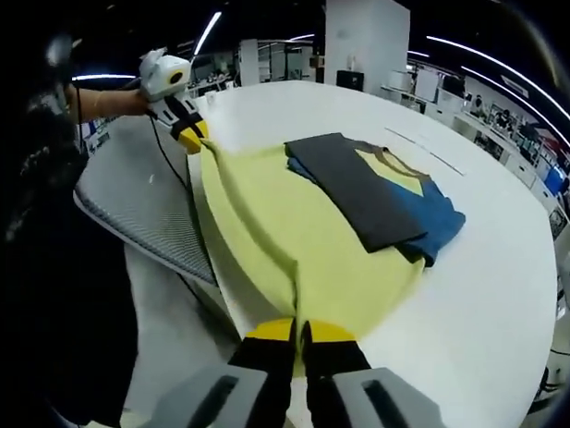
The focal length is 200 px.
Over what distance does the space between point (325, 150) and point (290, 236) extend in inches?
9.28

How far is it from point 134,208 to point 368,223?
26.3 cm

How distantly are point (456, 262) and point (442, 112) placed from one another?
7.665 feet

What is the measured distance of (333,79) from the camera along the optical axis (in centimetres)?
251.8

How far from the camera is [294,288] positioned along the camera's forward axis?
0.13 meters

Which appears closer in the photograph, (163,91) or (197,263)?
(197,263)

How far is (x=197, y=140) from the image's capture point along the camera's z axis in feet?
0.89

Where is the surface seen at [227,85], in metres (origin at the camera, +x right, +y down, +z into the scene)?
(-0.520, -1.147, 1.407)

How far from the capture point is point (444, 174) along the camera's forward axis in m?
0.34

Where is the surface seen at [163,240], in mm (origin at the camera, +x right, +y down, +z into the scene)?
(-122, 24, 168)

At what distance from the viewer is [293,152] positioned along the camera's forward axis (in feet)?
1.18

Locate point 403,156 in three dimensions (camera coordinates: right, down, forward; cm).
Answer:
(27.1, -13.9, 38.1)

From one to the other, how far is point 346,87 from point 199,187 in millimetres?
2809

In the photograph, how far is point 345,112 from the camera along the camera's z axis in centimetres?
63.1

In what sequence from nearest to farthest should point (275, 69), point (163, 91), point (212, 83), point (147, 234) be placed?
point (147, 234), point (163, 91), point (212, 83), point (275, 69)

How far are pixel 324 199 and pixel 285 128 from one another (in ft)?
1.05

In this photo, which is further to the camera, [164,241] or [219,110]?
[219,110]

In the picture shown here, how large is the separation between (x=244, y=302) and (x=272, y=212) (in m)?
0.11

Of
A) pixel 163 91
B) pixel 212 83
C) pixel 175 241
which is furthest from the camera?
pixel 212 83

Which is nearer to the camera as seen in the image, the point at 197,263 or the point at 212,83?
the point at 197,263

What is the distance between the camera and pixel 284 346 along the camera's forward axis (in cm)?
7.4

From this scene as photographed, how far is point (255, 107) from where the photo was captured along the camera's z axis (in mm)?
727

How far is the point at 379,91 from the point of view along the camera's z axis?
7.139 ft
